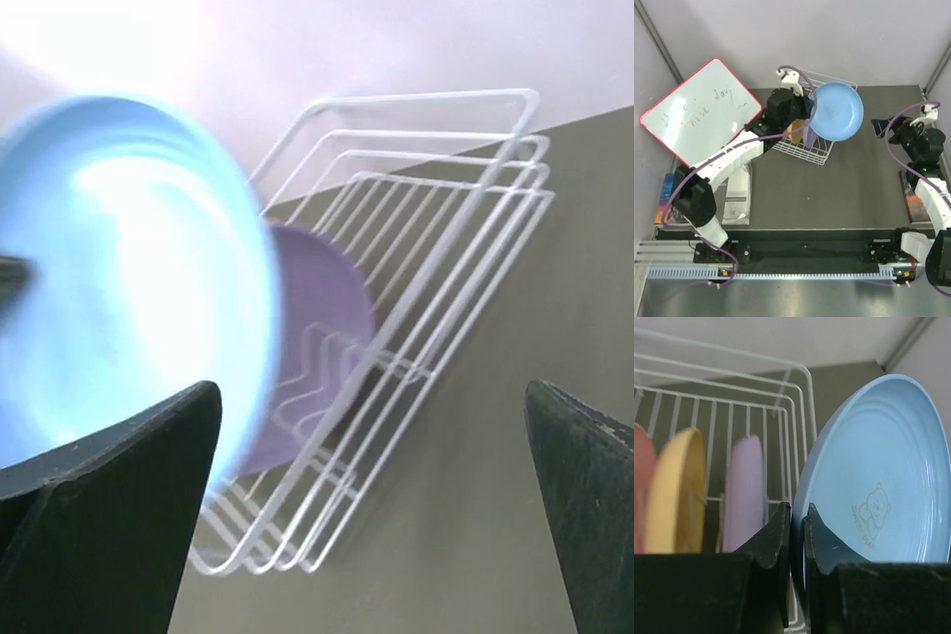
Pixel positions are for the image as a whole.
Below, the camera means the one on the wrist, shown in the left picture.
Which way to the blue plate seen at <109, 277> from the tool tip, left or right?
left
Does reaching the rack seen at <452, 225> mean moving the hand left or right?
right
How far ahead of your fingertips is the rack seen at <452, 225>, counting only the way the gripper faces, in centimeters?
roughly 32.7 centimeters
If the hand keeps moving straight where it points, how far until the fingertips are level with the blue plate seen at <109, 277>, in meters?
roughly 0.101 meters
